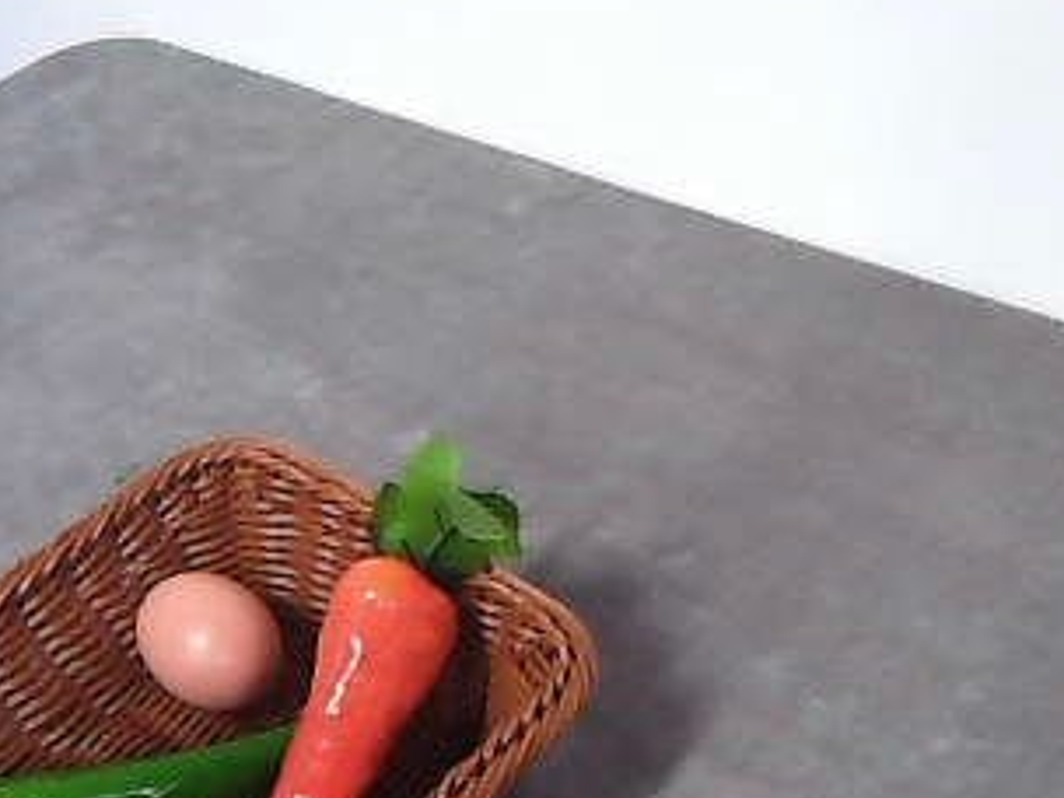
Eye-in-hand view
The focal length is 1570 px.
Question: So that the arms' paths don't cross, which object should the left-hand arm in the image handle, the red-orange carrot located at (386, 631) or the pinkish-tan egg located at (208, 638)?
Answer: The pinkish-tan egg

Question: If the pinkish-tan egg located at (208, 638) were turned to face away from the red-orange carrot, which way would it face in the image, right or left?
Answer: Left

